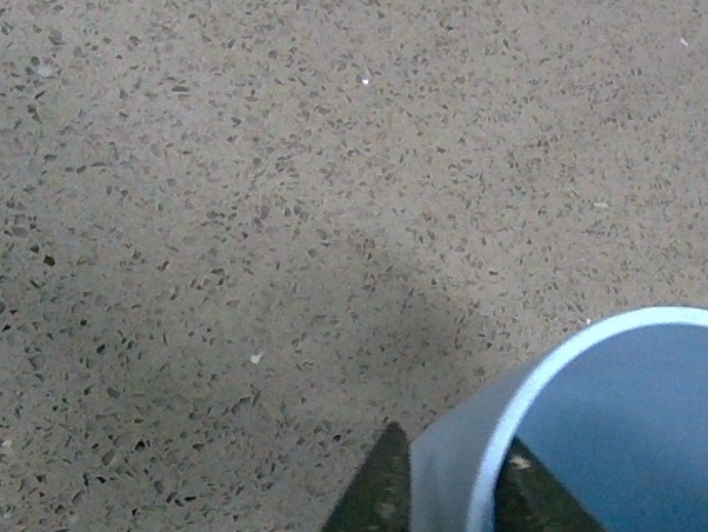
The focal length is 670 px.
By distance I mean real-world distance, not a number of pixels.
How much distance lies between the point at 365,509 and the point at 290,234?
12.5 centimetres

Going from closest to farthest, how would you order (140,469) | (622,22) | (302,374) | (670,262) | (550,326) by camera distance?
1. (140,469)
2. (302,374)
3. (550,326)
4. (670,262)
5. (622,22)

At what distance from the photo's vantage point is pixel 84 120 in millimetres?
177

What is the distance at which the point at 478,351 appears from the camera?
0.691 feet

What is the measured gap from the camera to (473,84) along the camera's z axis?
0.802 ft

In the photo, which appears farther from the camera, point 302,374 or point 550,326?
point 550,326

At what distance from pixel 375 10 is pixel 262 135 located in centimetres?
6.9

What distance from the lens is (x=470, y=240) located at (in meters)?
0.22

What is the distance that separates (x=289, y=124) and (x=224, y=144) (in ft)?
0.07

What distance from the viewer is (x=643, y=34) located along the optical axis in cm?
30.2

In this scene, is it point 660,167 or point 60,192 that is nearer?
point 60,192

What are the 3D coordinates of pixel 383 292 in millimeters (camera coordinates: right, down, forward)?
(9, 8, 202)

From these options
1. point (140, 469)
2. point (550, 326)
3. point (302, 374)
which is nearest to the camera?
point (140, 469)

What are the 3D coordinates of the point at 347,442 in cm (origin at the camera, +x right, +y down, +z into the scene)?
(-0.2, 4.9, 18.2)

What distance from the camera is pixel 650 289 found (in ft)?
0.84

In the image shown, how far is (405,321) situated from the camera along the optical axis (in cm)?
20.2

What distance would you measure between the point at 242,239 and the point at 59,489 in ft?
0.26

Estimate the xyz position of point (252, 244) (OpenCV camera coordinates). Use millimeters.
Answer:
(-28, -6, 187)

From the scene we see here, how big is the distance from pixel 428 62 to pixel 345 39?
0.03 meters

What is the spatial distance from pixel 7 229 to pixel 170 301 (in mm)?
41

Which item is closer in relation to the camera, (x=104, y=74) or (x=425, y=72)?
(x=104, y=74)

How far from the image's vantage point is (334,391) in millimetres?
185

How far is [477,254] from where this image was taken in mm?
222
